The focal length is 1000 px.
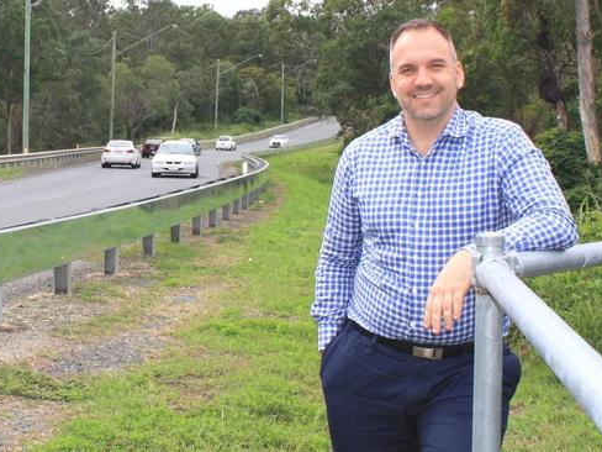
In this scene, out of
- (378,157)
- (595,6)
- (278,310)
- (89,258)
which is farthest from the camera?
(595,6)

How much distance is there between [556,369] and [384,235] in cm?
155

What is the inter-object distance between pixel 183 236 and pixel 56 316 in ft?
23.0

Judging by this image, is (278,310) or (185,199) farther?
(185,199)

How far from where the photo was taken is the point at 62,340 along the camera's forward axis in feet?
24.8

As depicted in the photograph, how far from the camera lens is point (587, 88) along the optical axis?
27772mm

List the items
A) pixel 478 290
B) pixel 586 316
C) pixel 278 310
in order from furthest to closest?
pixel 278 310, pixel 586 316, pixel 478 290

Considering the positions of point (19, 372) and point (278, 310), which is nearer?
point (19, 372)

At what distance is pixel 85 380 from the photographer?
6.38m

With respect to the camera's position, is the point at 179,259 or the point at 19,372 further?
the point at 179,259

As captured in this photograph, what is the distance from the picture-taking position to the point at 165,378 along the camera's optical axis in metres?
6.55

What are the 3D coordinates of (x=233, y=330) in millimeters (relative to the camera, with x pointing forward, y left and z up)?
(8180, 552, -856)

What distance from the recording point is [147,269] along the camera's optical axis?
11.4m

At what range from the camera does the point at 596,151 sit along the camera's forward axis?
26.9 meters

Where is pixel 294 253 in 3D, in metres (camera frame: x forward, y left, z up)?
(13.78, 0.09, -0.38)

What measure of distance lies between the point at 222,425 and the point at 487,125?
116 inches

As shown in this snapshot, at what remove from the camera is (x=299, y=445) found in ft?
17.4

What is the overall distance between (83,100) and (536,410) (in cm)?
7395

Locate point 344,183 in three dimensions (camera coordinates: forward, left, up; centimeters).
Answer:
(336, -15, 14)

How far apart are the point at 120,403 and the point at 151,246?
21.7ft

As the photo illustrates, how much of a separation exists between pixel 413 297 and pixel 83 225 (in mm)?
6944

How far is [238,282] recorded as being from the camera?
11.1 meters

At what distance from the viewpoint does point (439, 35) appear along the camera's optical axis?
310 cm
